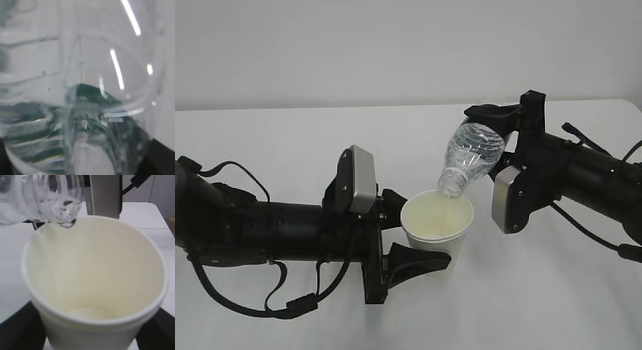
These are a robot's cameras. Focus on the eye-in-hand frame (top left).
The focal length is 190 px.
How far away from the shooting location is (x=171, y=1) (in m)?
0.218

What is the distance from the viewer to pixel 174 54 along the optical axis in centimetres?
22.4

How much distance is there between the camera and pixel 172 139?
222 millimetres

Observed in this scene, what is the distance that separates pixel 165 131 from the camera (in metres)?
0.225
